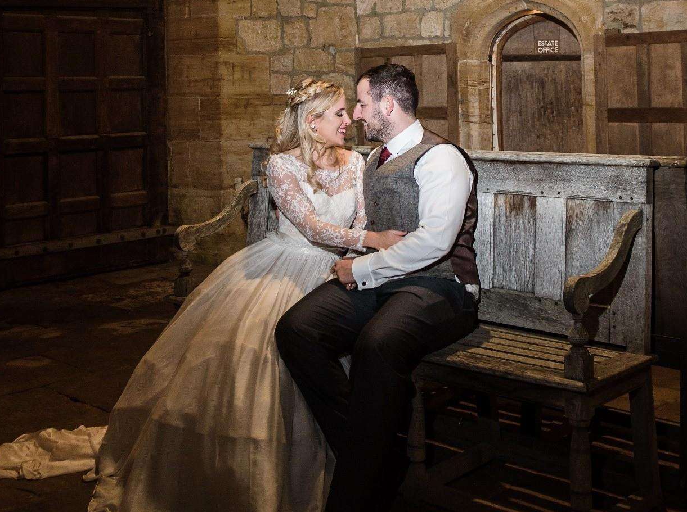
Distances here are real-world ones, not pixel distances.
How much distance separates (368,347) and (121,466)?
104 centimetres

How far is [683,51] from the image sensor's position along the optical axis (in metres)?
6.27

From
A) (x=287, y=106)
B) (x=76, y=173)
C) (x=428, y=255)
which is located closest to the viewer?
(x=428, y=255)

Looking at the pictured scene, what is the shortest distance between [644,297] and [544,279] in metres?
0.40

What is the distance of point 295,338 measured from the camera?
3137mm

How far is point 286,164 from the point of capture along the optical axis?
3665 millimetres

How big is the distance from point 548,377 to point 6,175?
16.1 ft

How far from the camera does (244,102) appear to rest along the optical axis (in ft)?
24.3

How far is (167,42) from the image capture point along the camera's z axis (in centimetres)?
746

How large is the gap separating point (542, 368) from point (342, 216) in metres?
1.07

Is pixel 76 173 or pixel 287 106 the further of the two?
pixel 76 173

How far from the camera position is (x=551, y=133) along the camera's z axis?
756 cm

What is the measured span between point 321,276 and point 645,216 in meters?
1.18

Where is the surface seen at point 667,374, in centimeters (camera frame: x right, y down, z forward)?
(160, 59, 467)

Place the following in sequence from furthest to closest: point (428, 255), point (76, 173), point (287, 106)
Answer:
point (76, 173) > point (287, 106) > point (428, 255)

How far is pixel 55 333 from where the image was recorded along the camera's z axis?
18.1ft

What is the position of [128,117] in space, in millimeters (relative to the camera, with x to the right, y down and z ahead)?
(-1661, -1074, 7382)

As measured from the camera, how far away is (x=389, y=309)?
10.2 feet

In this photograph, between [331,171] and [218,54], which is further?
[218,54]

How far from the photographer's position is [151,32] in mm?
7399

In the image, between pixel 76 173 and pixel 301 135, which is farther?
pixel 76 173

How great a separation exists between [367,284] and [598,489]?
3.64 ft

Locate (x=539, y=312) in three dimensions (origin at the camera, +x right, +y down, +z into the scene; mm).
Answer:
(724, 208, 3508)
